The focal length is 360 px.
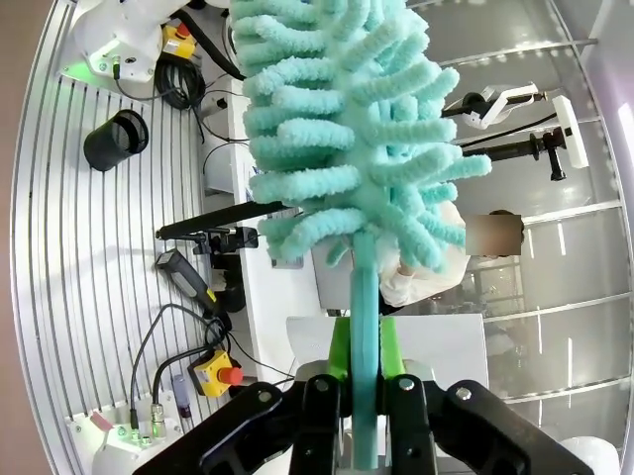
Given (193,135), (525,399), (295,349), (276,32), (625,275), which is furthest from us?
(525,399)

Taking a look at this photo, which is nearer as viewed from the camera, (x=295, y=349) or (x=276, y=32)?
(x=276, y=32)

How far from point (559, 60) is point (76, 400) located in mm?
3167

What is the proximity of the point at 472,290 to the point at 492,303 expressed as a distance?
0.609 feet

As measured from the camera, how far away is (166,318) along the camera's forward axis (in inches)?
25.91

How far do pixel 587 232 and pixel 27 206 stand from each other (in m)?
2.855

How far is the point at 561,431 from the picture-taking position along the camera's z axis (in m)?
2.062

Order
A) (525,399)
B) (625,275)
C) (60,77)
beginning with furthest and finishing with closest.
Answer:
(525,399), (625,275), (60,77)

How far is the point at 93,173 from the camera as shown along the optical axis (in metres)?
0.550

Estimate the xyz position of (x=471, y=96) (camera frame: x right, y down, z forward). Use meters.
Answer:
(0.545, -0.519, 1.115)

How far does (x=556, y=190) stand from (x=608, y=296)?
2.895ft

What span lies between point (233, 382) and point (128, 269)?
0.993ft

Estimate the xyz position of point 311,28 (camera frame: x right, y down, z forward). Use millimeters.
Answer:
(-2, -74, 108)

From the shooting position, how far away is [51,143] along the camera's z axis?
468 millimetres

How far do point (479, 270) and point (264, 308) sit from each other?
2043 mm

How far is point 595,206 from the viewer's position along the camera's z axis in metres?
1.982

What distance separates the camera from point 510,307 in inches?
90.13

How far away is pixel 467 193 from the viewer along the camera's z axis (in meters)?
2.404

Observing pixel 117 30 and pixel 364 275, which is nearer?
pixel 364 275

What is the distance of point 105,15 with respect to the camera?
1.532ft

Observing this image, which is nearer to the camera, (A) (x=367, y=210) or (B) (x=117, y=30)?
(A) (x=367, y=210)

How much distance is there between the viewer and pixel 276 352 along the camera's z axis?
0.804 metres

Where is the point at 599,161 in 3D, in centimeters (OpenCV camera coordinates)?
(203.4, -58.3, 194.7)
